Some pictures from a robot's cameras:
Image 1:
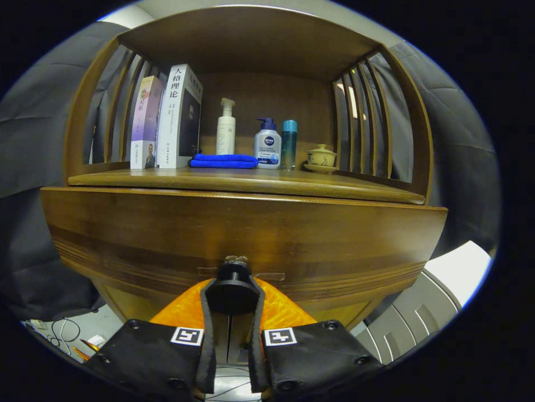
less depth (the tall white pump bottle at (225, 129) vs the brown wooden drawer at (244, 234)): brown wooden drawer
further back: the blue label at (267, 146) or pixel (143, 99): blue label at (267, 146)
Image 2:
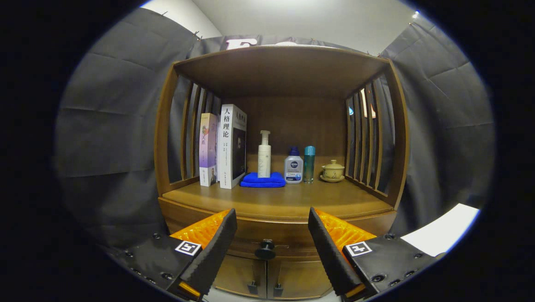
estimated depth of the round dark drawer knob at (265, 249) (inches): 8.2
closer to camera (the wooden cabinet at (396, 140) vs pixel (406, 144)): pixel (406, 144)
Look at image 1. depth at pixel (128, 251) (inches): 5.6
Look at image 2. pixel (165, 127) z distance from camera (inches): 11.9
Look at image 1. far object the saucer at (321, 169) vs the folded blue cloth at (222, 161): saucer
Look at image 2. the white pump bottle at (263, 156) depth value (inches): 19.2
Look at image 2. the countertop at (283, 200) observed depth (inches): 12.9
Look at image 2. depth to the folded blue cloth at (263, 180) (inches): 17.0
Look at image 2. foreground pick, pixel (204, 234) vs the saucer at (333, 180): pixel (204, 234)
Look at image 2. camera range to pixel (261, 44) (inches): 41.6
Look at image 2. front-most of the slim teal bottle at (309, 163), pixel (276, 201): pixel (276, 201)
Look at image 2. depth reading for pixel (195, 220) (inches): 10.2
